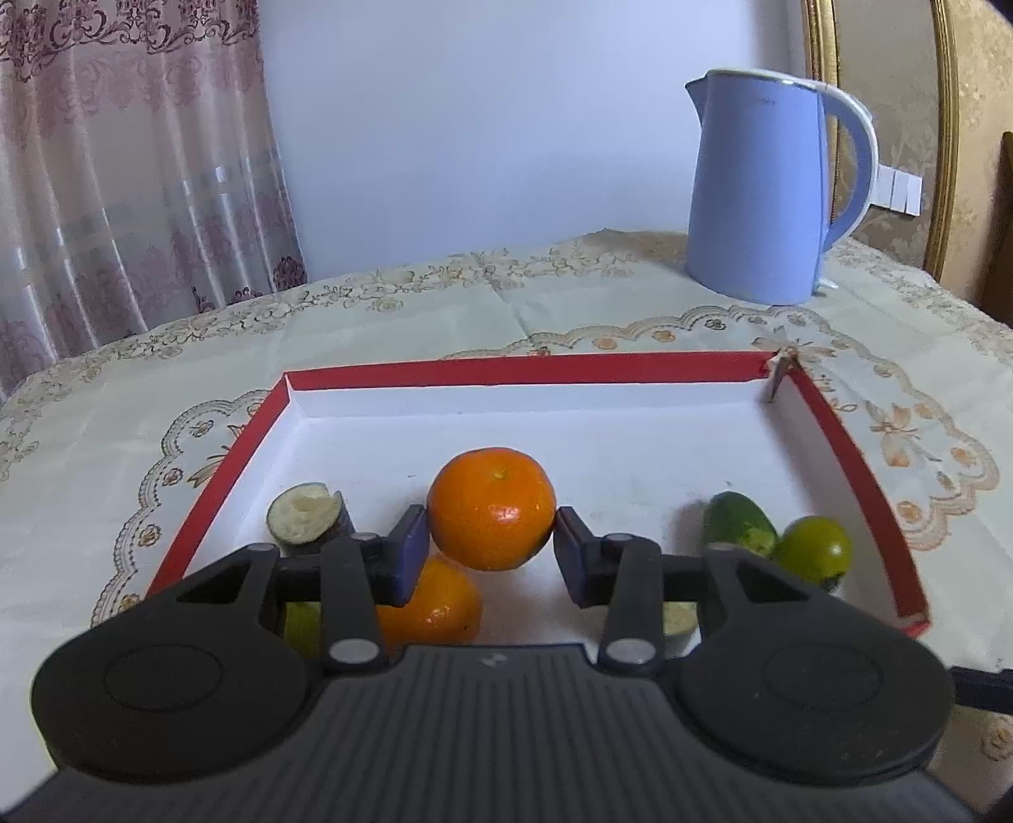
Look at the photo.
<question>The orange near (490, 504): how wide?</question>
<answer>Just about 3.9cm.</answer>
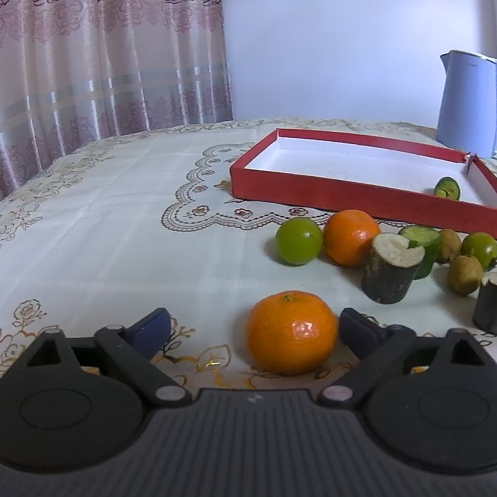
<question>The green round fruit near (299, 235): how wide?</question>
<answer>Just about 3.2cm.</answer>
